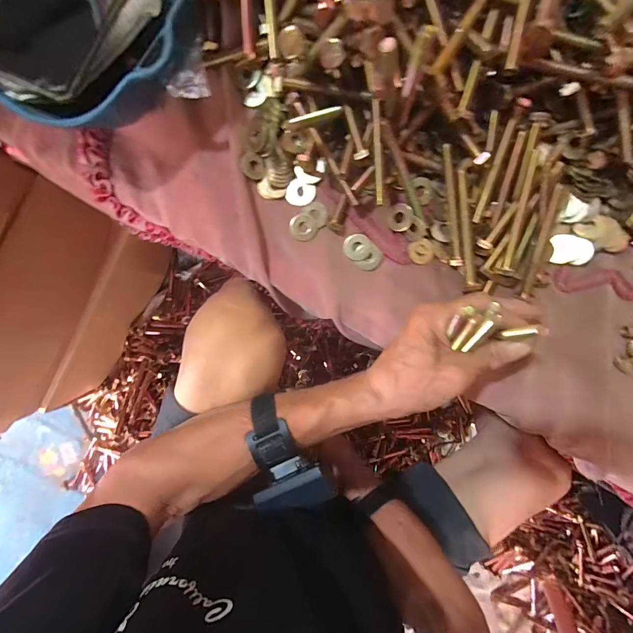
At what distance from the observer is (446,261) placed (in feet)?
1.10

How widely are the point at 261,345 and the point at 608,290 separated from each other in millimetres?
328

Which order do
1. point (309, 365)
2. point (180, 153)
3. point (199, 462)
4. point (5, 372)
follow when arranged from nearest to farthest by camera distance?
1. point (199, 462)
2. point (180, 153)
3. point (5, 372)
4. point (309, 365)

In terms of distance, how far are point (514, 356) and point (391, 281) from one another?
0.12 meters

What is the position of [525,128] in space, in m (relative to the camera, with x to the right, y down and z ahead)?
(0.177, -0.158, 0.293)

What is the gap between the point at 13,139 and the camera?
1.068 feet

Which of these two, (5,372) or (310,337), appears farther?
(310,337)

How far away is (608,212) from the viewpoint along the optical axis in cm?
32.9

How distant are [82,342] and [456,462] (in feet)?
2.21

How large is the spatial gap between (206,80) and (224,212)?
11.2 centimetres

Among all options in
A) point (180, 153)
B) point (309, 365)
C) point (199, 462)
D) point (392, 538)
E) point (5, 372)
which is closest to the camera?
point (199, 462)

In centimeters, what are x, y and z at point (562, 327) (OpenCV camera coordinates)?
(23.7, 1.0, 33.6)

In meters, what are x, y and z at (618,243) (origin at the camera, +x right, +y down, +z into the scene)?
(0.284, -0.068, 0.327)

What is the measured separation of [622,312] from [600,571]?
2.425 ft

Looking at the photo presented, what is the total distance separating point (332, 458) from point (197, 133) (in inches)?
15.58

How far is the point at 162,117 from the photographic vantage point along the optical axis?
1.045 ft

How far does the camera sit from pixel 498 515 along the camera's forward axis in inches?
18.51

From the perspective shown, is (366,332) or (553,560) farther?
(553,560)

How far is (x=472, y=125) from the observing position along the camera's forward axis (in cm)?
29.9

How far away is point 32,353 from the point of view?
1.783 feet

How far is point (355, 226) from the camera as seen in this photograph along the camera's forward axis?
0.33 m

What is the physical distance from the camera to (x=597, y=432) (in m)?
0.33

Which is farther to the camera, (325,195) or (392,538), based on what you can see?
(392,538)
